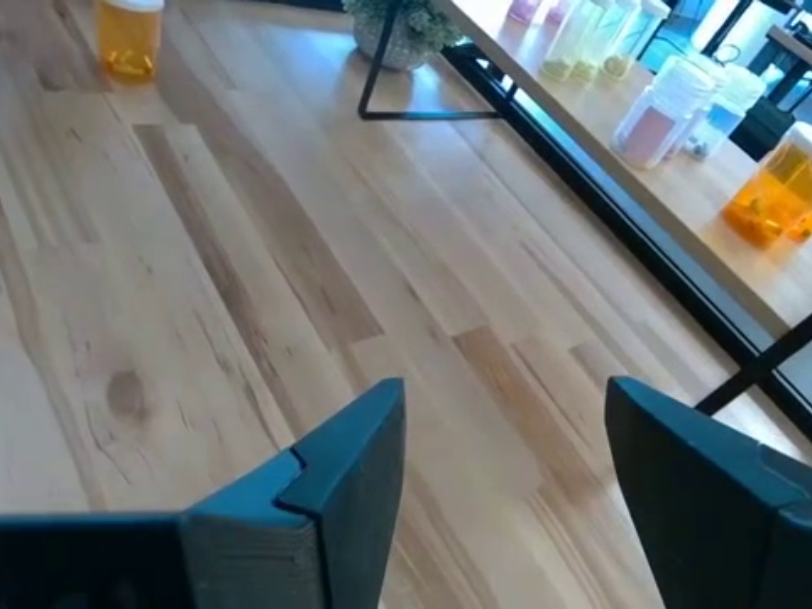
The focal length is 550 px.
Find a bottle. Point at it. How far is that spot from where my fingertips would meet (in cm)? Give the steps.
Where the fingertips would meet: at (514, 398), depth: about 10.9 cm
Bottle: at (811, 163), depth: about 32.2 cm
Ahead = object depth - fingertip depth = 32.2 - 10.9 = 21.3 cm
Right of the fingertips: about 19.7 cm
Down from the fingertips: about -10.3 cm
Straight-line distance = sqrt(ahead^2 + right^2 + down^2) = sqrt(21.3^2 + 19.7^2 + (-10.3)^2) = 30.8 cm
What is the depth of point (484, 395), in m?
0.369
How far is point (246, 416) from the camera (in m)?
0.290
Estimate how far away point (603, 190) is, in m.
0.602
